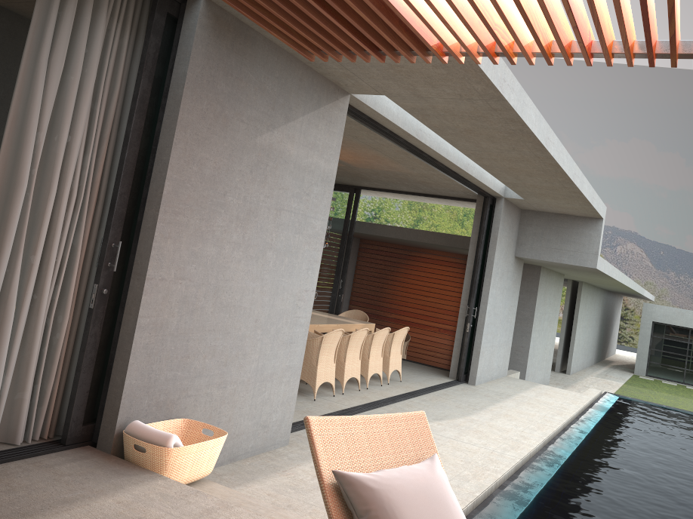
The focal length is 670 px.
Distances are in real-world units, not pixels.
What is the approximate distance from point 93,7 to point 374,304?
13.9 m

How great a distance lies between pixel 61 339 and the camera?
4.17 metres

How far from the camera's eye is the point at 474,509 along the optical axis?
5361 millimetres

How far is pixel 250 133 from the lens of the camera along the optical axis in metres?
4.93

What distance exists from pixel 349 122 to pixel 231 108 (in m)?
2.99

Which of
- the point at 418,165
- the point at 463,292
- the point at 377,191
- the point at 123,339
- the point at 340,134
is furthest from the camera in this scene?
the point at 377,191

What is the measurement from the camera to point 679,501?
666 centimetres

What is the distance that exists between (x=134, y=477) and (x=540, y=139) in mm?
4948

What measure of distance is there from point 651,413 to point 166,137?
1078 cm

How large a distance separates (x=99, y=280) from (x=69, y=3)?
5.51 ft

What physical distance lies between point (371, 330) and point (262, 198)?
19.9 ft

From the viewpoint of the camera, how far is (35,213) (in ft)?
12.9

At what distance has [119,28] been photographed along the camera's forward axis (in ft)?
13.7

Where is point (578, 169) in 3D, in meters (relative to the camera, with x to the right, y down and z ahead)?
(3.20, -1.24, 9.11)

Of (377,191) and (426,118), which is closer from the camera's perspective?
(426,118)

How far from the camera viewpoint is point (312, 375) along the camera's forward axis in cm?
811

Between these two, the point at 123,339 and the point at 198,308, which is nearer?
the point at 123,339

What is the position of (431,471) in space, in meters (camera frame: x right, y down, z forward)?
(0.33, 0.82, 2.68)

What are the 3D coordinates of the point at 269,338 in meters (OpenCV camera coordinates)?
(-0.64, 0.65, 5.63)

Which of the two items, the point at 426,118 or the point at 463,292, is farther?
the point at 463,292

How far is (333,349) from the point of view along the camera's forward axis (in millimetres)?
8371

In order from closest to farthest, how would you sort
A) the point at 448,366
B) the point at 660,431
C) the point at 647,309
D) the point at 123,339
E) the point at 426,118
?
the point at 123,339, the point at 426,118, the point at 660,431, the point at 448,366, the point at 647,309

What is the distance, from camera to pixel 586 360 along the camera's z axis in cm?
2478
